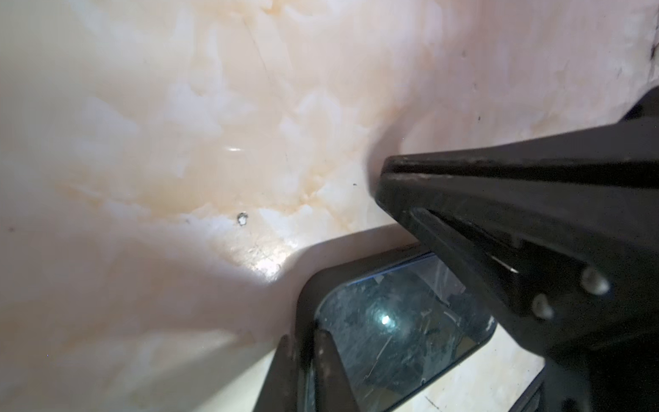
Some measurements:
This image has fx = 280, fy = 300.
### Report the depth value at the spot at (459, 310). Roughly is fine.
15 cm

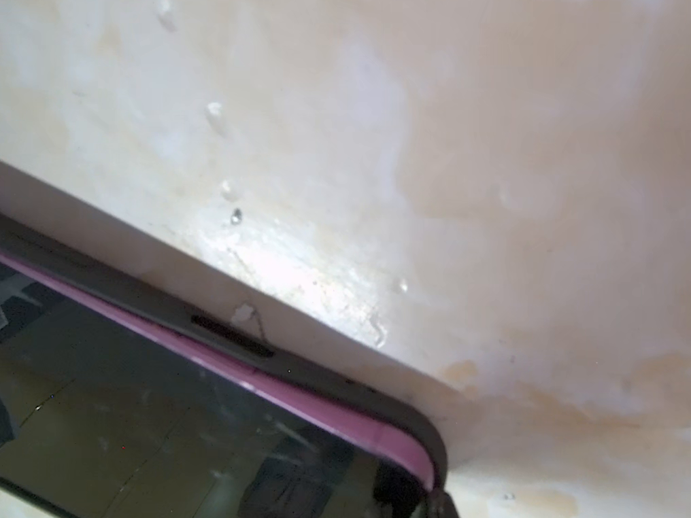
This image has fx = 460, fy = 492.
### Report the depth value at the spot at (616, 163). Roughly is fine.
7 cm

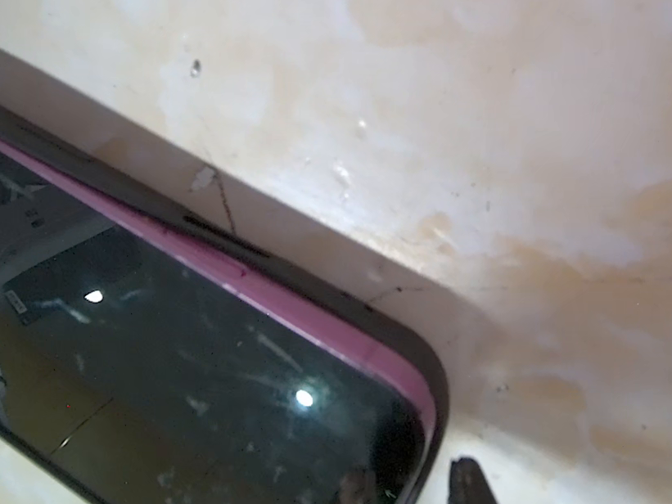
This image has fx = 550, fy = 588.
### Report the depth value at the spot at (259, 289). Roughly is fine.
10 cm

